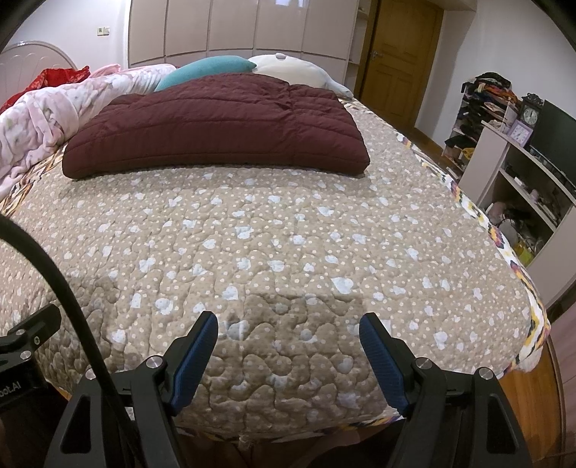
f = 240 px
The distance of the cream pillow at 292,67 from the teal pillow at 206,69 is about 34.5 cm.
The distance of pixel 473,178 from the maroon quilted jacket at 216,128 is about 179.8 cm.
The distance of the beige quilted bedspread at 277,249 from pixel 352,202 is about 12.5 cm.
